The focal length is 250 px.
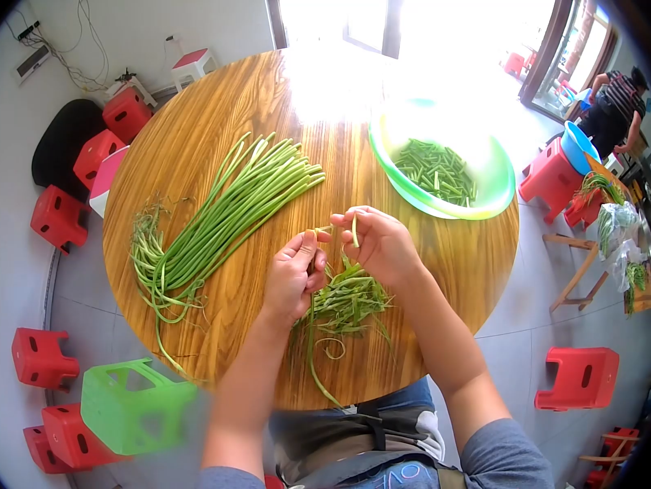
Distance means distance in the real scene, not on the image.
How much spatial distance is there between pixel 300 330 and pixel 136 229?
0.411 metres

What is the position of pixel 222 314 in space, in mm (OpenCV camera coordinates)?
(-167, 115, 371)

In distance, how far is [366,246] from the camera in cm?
34.0

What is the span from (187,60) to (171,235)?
166.1cm

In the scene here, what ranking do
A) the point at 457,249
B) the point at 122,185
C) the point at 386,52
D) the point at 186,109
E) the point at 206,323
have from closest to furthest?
the point at 206,323
the point at 457,249
the point at 122,185
the point at 186,109
the point at 386,52

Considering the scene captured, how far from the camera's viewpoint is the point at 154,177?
0.486 meters

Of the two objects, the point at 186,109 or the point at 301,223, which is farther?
the point at 186,109

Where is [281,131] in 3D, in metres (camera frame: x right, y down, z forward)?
(-0.096, -0.258, 0.522)

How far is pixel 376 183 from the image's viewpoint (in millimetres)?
464

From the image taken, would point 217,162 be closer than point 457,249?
No

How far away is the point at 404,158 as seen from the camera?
48.7cm

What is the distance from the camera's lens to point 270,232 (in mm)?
424

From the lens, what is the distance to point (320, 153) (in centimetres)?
49.4

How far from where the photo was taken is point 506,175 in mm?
379

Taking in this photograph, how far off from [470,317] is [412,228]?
0.189 m

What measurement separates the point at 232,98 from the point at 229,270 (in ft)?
1.670

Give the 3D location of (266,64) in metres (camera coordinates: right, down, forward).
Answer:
(-0.189, -0.617, 0.673)

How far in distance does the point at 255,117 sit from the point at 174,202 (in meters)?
0.285

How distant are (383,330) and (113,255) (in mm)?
569

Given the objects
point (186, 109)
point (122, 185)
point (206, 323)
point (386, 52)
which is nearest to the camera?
point (206, 323)

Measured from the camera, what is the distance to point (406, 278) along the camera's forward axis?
30.3 centimetres

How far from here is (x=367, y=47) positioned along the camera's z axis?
6.332 feet

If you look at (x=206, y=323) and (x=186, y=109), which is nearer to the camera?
(x=206, y=323)
